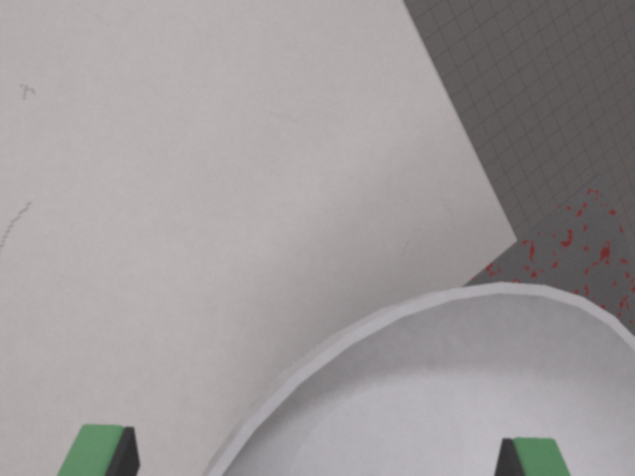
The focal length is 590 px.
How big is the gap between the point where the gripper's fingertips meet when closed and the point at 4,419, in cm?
9.8

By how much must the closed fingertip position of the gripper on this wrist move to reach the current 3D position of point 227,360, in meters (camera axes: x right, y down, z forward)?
(-0.029, -0.005, 0.065)

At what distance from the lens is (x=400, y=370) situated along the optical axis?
20.8 cm

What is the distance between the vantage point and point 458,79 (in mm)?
1137

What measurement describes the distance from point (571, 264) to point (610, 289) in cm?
2.7

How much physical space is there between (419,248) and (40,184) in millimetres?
123

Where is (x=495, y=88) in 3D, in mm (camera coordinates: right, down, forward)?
(355, -298, 1174)

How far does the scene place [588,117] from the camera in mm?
1282

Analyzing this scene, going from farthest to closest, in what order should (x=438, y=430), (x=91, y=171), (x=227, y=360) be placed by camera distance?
1. (x=438, y=430)
2. (x=227, y=360)
3. (x=91, y=171)

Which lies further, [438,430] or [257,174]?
[438,430]

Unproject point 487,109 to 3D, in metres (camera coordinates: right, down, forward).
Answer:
(0.340, -0.257, 1.176)

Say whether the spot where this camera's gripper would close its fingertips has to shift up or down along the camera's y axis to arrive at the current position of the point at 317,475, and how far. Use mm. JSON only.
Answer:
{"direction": "down", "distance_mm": 38}

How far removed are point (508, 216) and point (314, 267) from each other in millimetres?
1134

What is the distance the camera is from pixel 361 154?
19.3 cm

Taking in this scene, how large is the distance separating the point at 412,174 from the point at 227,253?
0.226 ft

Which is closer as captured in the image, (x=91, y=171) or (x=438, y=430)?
(x=91, y=171)

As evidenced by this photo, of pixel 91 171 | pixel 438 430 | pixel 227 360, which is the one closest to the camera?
pixel 91 171

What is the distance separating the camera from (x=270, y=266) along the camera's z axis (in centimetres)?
18.8

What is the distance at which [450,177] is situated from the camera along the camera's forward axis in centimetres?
20.8

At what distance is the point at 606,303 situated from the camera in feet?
0.819

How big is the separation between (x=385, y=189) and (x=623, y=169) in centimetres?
134.8

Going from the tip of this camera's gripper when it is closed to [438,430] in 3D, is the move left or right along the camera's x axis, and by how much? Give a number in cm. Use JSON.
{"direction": "right", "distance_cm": 4.6}

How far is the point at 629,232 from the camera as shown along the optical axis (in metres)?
1.402

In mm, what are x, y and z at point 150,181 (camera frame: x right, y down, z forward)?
(-48, -16, 169)

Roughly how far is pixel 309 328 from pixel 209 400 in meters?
0.039

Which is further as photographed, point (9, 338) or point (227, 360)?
point (227, 360)

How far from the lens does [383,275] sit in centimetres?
20.5
